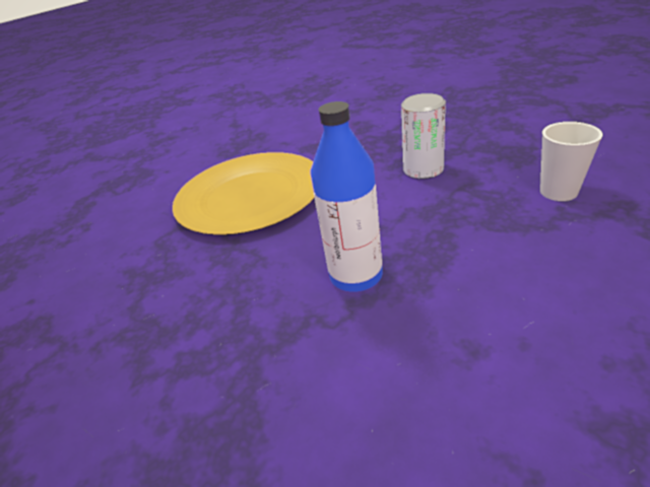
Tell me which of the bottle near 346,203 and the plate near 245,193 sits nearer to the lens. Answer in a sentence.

Looking at the bottle near 346,203 and the plate near 245,193, the camera sits closer to the bottle.

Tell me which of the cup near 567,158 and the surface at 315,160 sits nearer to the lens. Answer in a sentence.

Looking at the cup near 567,158 and the surface at 315,160, the camera sits closer to the surface at 315,160.

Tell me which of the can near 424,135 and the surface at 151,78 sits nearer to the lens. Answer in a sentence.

Looking at the can near 424,135 and the surface at 151,78, the camera sits closer to the can near 424,135.

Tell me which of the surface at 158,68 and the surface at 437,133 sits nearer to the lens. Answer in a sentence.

Looking at the surface at 158,68 and the surface at 437,133, the camera sits closer to the surface at 437,133.

